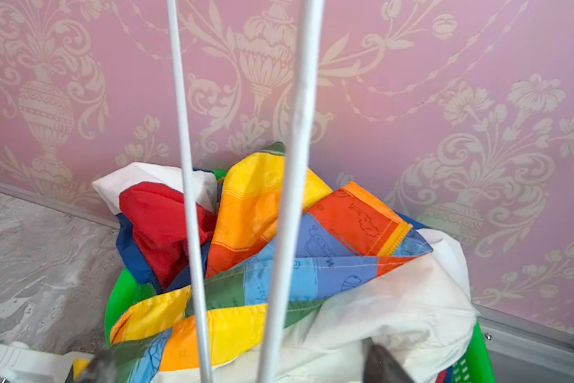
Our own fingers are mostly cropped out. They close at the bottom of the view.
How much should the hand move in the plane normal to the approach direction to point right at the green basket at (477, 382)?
22.8 cm right, 28.1 cm down
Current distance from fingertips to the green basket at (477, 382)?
40.6 cm
